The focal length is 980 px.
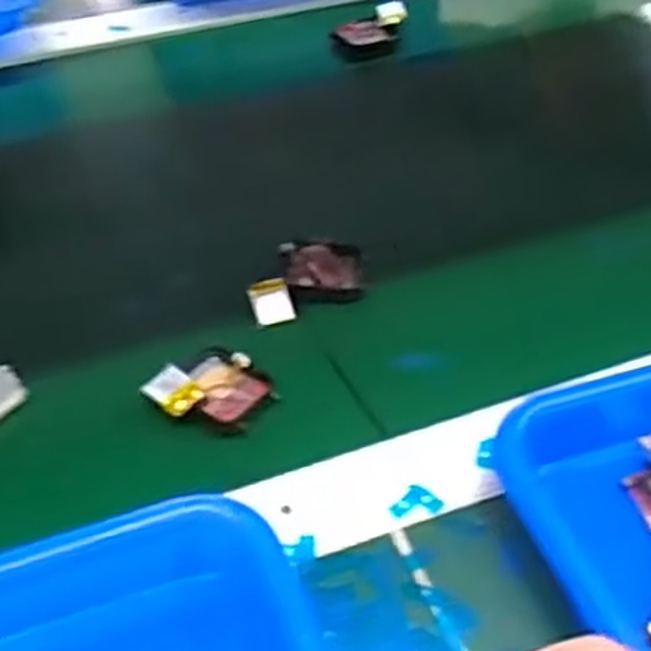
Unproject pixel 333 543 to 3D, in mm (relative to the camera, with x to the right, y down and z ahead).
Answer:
(3, 86, 397)

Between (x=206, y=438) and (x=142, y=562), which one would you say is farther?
(x=206, y=438)

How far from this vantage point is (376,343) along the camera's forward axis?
0.48 meters

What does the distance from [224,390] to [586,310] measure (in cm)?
19.6

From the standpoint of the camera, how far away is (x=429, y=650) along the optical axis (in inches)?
14.46

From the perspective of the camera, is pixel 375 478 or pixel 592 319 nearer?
pixel 375 478

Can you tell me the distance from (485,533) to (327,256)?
6.78 inches

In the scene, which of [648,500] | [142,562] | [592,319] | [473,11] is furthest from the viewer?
[473,11]

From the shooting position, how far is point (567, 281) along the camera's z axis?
51.7cm

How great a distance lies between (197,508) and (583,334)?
0.23 meters

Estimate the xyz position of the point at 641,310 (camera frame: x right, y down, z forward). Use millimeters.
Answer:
(161, -8, 508)

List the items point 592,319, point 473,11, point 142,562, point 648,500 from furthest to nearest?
point 473,11 > point 592,319 > point 648,500 > point 142,562

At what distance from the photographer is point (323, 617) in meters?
0.38

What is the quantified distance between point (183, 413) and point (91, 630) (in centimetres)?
10.2

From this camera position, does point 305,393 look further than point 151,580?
Yes

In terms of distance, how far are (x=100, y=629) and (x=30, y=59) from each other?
0.45 metres

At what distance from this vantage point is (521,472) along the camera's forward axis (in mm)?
387

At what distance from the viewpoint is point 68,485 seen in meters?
0.42

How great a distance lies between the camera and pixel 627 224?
55.3 cm

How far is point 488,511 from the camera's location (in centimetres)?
40.7

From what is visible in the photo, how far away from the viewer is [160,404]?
16.88 inches

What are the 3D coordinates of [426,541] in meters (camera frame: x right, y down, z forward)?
(0.040, 0.086, 0.399)

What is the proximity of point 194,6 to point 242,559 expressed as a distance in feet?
1.54
